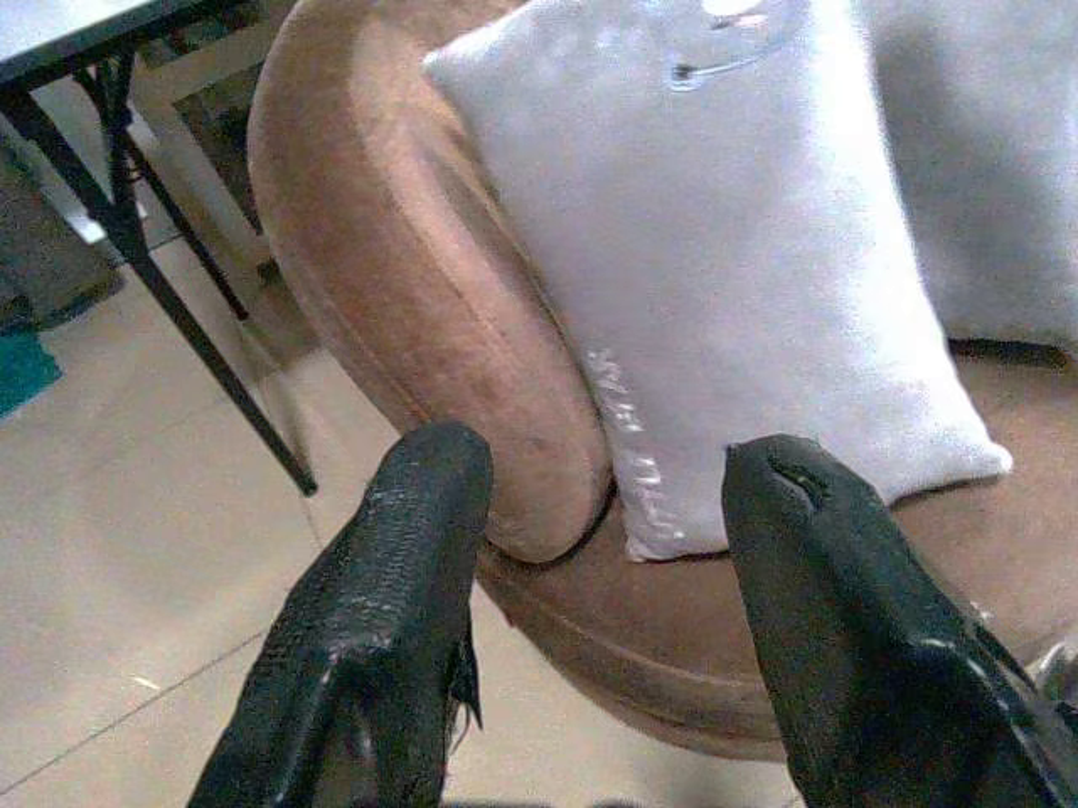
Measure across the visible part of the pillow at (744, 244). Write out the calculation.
Physical span ≈ 24.4 cm
Opposite edges: (554, 311), (896, 191)
Apparent span = √((896 - 554)² + (311 - 191)²) = 362 px
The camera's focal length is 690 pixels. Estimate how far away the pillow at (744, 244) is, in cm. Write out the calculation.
Depth = focal length × physical span / apparent span = 690 × 24.4 / 362 = 46.5 cm
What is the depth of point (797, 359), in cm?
45.6
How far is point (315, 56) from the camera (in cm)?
51.7
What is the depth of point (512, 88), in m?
0.483
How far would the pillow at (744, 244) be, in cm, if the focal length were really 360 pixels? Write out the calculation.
Depth = focal length × physical span / apparent span = 360 × 24.4 / 362 = 24.3 cm
